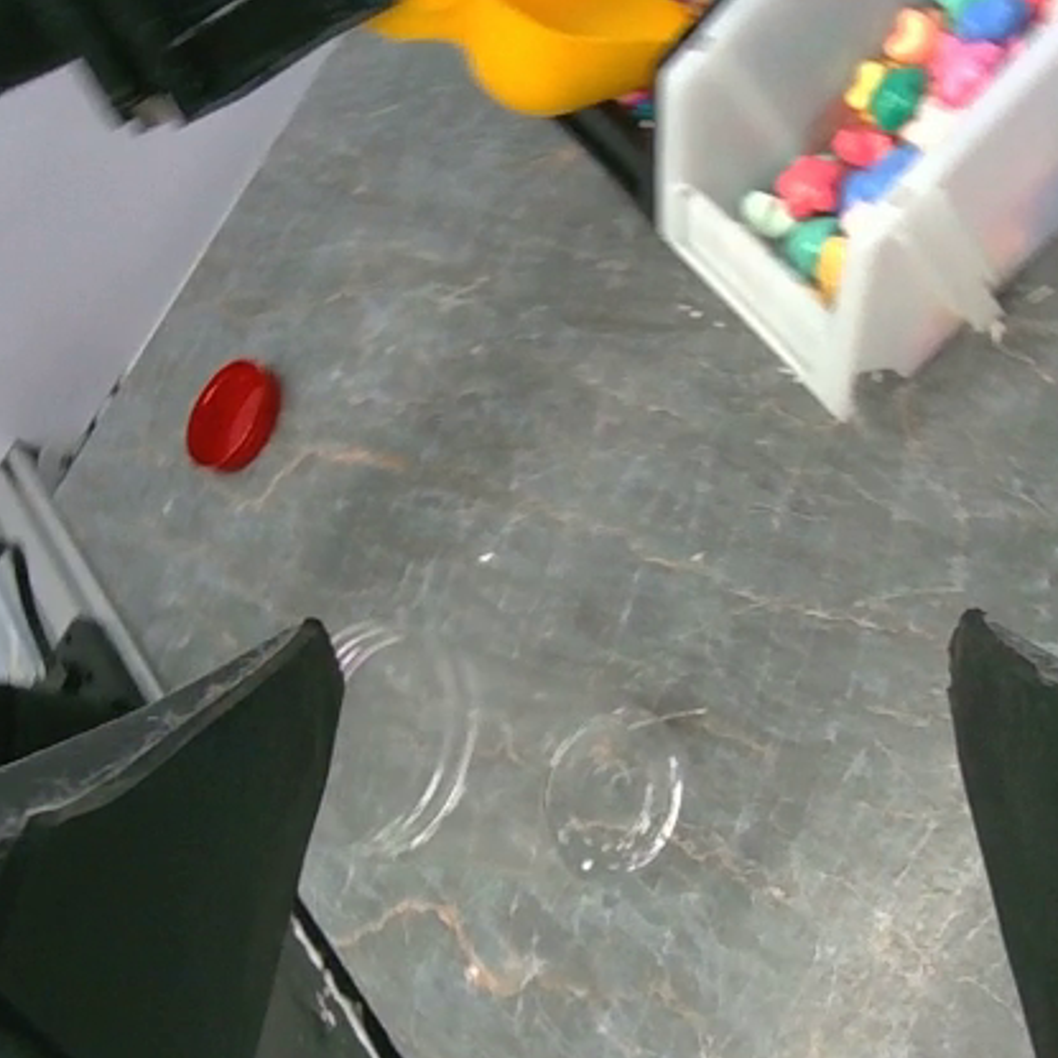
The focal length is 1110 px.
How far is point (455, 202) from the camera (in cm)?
55.9
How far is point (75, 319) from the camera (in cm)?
75.0
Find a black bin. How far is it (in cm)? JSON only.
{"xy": [600, 133], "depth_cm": 45.4}
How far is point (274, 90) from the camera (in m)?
0.720
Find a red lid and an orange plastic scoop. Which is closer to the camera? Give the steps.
Red lid: at (240, 396), depth ≈ 60.1 cm
Orange plastic scoop: at (564, 44), depth ≈ 39.7 cm
Compare the depths: 39.7 < 60.1
Closer to the camera: orange plastic scoop
